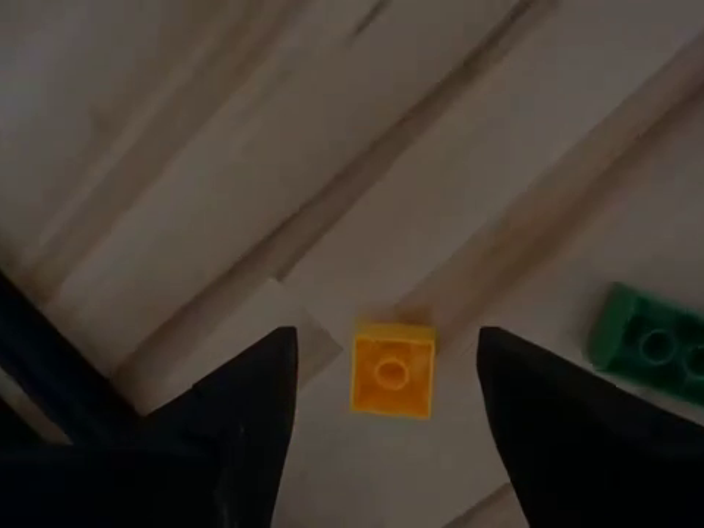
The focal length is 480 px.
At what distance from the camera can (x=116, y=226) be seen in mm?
217

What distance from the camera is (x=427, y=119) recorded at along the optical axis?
0.188 m

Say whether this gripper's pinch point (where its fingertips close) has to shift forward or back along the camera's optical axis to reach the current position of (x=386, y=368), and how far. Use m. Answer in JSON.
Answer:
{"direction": "forward", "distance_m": 0.078}

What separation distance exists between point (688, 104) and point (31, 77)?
27.1cm

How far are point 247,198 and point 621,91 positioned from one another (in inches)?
6.00

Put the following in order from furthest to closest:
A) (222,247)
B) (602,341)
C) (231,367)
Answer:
(222,247) → (602,341) → (231,367)

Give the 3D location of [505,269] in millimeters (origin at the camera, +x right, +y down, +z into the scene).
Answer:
(62, 2, 194)

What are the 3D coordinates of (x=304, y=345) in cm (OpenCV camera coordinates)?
(-2.1, 3.6, 21.3)

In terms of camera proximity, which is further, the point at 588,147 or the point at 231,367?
the point at 588,147

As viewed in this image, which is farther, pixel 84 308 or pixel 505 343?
pixel 84 308

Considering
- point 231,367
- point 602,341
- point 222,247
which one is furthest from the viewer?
point 222,247

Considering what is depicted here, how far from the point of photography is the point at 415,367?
0.610 ft

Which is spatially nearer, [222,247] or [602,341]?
[602,341]

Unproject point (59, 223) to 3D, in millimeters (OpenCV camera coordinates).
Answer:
(-137, -19, 221)

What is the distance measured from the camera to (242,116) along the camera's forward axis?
7.84 inches

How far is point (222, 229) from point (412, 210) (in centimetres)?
8.3

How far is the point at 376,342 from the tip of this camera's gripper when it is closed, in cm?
7.7

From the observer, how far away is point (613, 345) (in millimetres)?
170

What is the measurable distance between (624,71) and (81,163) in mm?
228

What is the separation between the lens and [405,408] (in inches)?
7.36

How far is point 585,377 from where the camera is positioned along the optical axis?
0.078 meters

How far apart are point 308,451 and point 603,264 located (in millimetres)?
152

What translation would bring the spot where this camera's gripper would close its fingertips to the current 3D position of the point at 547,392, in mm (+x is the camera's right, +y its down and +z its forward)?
(21, 0, -34)

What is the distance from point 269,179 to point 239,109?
0.103ft

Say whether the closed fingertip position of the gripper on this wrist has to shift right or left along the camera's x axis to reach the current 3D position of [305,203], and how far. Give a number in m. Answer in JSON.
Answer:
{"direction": "left", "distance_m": 0.029}

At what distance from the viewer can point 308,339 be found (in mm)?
212

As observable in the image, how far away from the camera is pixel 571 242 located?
188mm
